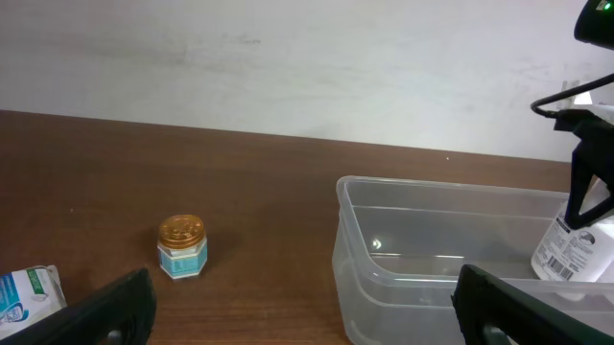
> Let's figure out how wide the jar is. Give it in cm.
about 4 centimeters
